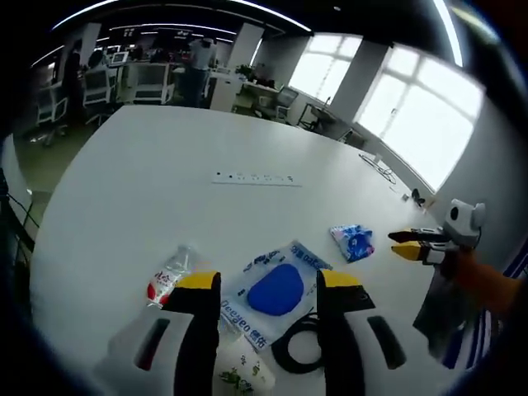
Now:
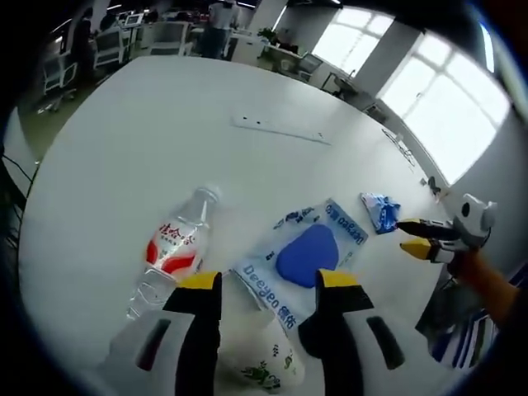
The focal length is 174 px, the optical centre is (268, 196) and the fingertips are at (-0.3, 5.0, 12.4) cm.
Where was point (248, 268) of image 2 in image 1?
[223, 302]
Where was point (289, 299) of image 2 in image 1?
[259, 324]
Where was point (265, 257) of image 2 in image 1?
[237, 294]
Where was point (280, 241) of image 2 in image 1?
[249, 280]
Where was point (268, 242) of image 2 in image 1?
[239, 281]
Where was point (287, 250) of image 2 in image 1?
[256, 287]
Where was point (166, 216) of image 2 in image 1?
[158, 265]
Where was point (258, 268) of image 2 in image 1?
[231, 302]
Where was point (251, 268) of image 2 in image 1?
[226, 302]
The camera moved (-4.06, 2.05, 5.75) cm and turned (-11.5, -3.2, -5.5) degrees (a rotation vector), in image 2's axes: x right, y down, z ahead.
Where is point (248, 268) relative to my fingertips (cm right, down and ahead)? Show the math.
In image 1: (223, 302)
Lens distortion: too large to triangulate
Depth ≈ 17.6 cm
Right of the camera ≈ -2.2 cm
Down from the camera ≈ 7.8 cm
Offset = (right, down, depth) - fingertips = (-2.2, 7.8, 17.6) - (-0.3, 5.0, 12.4) = (-1.9, 2.8, 5.2) cm
If I closed now, would that point be between the fingertips? no
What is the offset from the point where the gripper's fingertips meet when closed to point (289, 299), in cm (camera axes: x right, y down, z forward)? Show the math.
In image 1: (259, 324)
Lens distortion: too large to triangulate
Depth ≈ 17.4 cm
Right of the camera ≈ 2.3 cm
Down from the camera ≈ 11.8 cm
Offset = (right, down, depth) - fingertips = (2.3, 11.8, 17.4) - (-0.3, 5.0, 12.4) = (2.6, 6.8, 5.0) cm
If I closed now, would that point be between the fingertips? no
